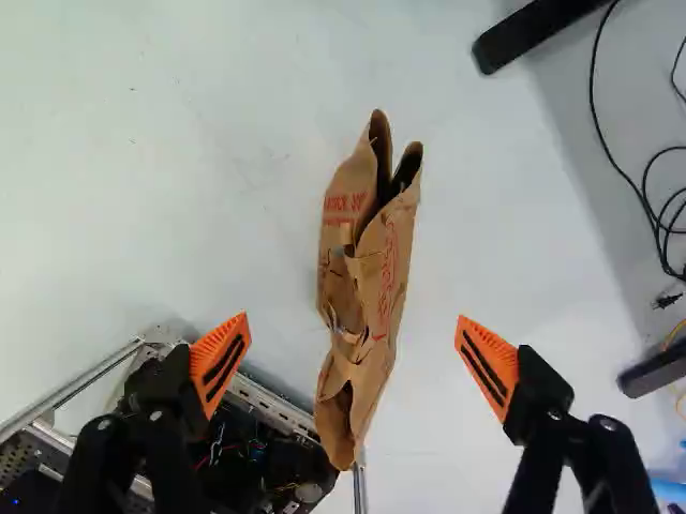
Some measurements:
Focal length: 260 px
Question: What distance separates the spot at pixel (634, 320) from the spot at pixel (471, 75)? Measure in centimeters.
Answer: 72.1cm

Question: Say which is nearer to the lens: the spot at pixel (453, 399) or the bag @ (367, 283).
Answer: the bag @ (367, 283)

Question: Quick one: depth of the spot at pixel (455, 357)? Measure in centimeters.
Answer: 63.7cm

Question: I'm trying to tell which is farther from the camera, the spot at pixel (192, 301) or the spot at pixel (471, 75).
Answer: the spot at pixel (192, 301)

Question: Less than 100cm between the lens and the spot at pixel (634, 320)?
Answer: yes

Question: The spot at pixel (87, 101) closer than the spot at pixel (599, 407)?
Answer: yes

Question: How distant is the spot at pixel (455, 357) from the bag @ (367, 283)? Measure in centimeters.
Answer: 49.1cm

